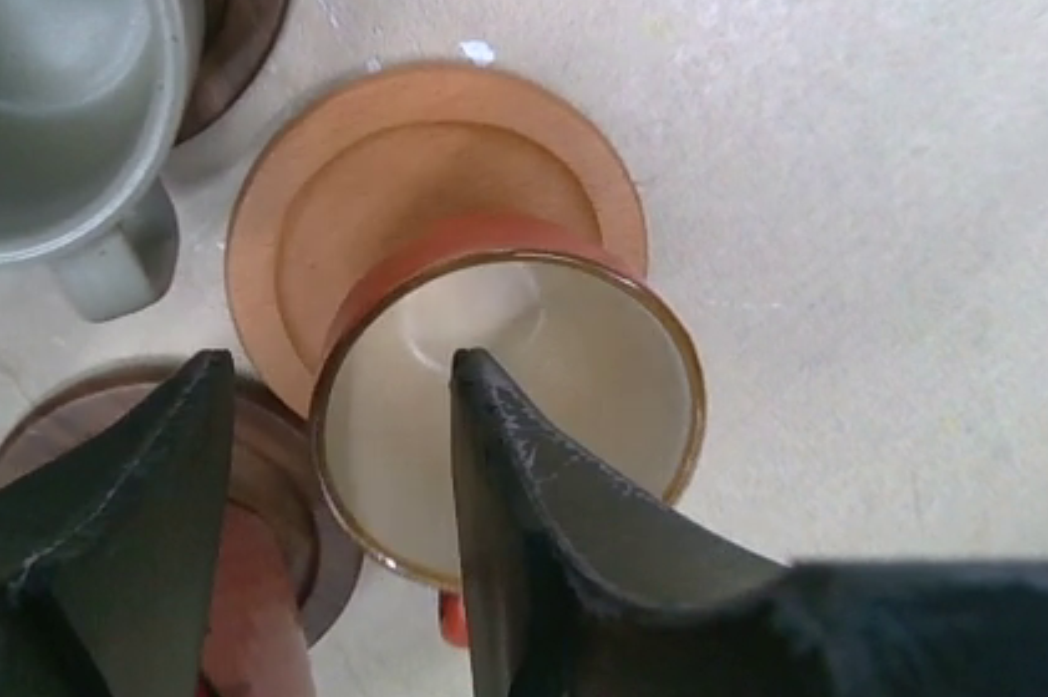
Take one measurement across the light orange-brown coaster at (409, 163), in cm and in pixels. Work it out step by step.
Actual size ≈ 8.5 cm
Edge pixels: (226, 286), (603, 137)
Size in the image = √((603 - 226)² + (286 - 137)²) = 405 px
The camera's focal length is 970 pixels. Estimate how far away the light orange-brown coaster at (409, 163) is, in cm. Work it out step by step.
Depth = focal length · actual size / size in the image = 970 · 8.5 / 405 = 20.4 cm
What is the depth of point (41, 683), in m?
0.065
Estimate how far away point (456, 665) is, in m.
0.250
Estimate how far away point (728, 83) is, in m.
0.204
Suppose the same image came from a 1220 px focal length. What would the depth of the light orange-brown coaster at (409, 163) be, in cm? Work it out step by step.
Depth = focal length · actual size / size in the image = 1220 · 8.5 / 405 = 25.6 cm
